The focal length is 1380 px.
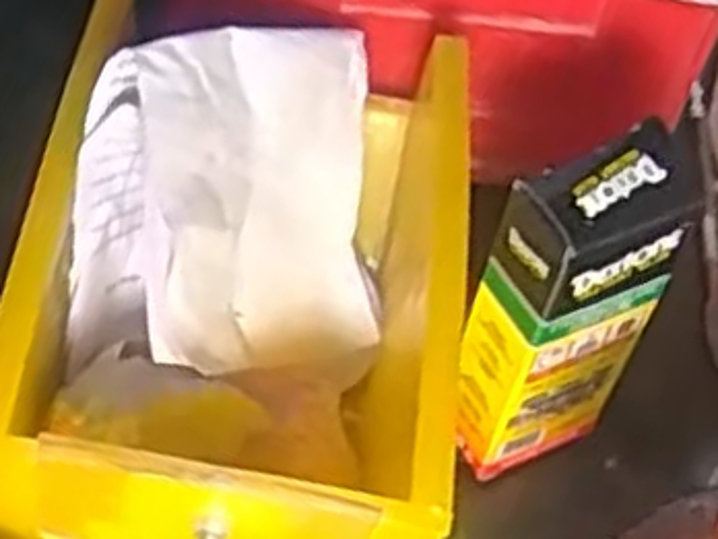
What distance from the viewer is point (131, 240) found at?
0.360 metres

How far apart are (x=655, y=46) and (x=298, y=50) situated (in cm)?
10.7

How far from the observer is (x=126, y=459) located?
27.4 centimetres

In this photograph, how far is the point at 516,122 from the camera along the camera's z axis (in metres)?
0.439

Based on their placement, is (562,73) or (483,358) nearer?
(483,358)

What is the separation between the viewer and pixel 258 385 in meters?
0.359

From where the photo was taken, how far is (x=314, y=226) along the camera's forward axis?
1.272 ft

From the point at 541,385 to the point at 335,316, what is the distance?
0.064m

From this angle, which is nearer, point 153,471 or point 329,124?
point 153,471

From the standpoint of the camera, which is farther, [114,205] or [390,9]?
[390,9]

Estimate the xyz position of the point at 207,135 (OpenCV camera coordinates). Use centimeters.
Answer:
(-3.7, -3.2, 33.4)

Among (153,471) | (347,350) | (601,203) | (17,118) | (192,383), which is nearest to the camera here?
(153,471)

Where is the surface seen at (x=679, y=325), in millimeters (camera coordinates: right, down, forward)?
(98, 17, 430)

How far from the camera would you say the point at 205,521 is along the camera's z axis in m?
0.285

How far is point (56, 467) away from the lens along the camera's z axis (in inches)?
10.91

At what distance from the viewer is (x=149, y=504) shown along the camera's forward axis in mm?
285

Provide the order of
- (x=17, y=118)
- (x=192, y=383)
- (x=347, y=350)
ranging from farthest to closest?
1. (x=17, y=118)
2. (x=347, y=350)
3. (x=192, y=383)

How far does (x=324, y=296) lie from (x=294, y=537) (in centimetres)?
10.6

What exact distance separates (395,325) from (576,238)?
0.290ft

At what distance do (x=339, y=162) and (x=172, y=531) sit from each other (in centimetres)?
13.7

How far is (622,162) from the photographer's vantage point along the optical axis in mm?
323

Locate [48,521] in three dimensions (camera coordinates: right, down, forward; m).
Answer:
(-0.069, 0.056, 0.300)
